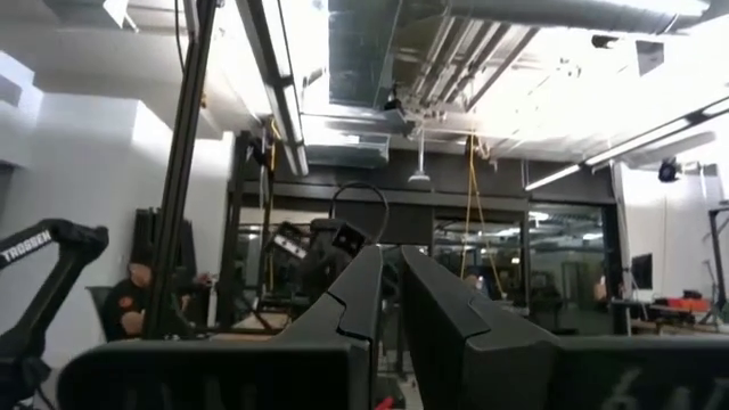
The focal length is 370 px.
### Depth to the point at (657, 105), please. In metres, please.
3.332 m.

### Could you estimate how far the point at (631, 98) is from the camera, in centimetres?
330.9 cm.

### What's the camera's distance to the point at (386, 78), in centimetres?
306.9 cm.

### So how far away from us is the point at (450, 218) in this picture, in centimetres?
421.9 cm.

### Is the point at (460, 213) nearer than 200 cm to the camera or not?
No.

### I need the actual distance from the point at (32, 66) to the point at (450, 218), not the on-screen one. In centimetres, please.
414.0 cm.

